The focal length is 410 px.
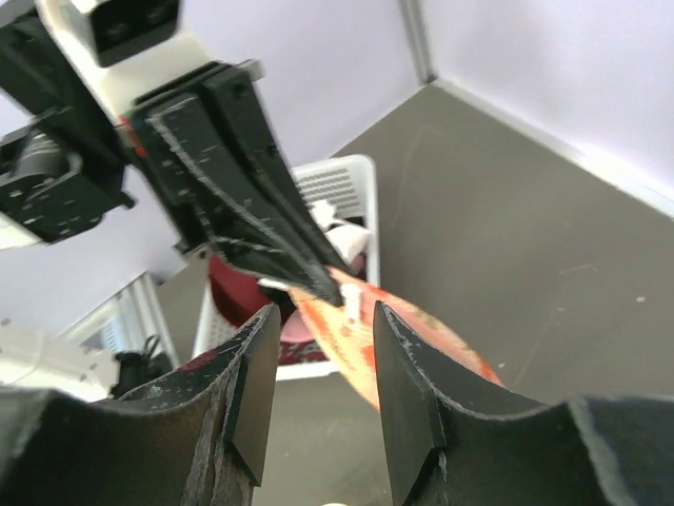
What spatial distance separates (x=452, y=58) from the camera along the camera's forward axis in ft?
2.632

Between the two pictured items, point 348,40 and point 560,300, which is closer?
point 560,300

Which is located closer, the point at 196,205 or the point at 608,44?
the point at 196,205

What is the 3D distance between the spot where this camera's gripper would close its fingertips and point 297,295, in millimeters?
117

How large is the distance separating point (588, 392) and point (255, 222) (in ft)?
1.516

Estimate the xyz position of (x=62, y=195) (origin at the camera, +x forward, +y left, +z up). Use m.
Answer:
(0.266, 0.178, 0.040)

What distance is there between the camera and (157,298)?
0.813 meters

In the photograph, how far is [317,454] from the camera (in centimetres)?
54.7

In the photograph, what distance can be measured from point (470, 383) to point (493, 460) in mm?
36

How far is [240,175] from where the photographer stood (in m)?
0.199

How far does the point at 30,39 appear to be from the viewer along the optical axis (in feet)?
0.664

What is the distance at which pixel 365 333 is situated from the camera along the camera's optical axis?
0.678ft

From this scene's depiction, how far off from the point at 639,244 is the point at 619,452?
63.6 cm

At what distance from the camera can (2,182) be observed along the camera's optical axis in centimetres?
25.8

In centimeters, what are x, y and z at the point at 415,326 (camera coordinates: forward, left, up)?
(18.7, -3.6, -3.2)

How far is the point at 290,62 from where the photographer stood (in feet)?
2.431

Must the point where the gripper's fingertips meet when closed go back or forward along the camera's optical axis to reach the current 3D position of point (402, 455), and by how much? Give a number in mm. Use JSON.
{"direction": "back", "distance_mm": 64}

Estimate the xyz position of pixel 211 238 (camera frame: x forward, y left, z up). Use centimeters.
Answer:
(23.6, 7.2, 1.0)

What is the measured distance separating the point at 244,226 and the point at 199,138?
0.057 meters

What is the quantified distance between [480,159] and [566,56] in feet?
0.629

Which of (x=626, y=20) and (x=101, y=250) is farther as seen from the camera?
(x=101, y=250)

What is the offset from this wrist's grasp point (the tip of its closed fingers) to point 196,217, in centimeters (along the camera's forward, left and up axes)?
(9.0, 7.8, 4.3)

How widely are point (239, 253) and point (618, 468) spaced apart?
228 mm

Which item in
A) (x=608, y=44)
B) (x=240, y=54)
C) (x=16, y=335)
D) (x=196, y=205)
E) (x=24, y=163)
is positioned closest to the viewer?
(x=196, y=205)

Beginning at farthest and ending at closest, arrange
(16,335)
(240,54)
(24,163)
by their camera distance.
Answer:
(240,54)
(16,335)
(24,163)

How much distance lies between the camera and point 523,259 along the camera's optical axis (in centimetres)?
58.6

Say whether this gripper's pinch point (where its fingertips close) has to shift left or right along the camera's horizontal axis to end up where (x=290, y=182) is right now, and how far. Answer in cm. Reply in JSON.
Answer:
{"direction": "left", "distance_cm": 2.0}
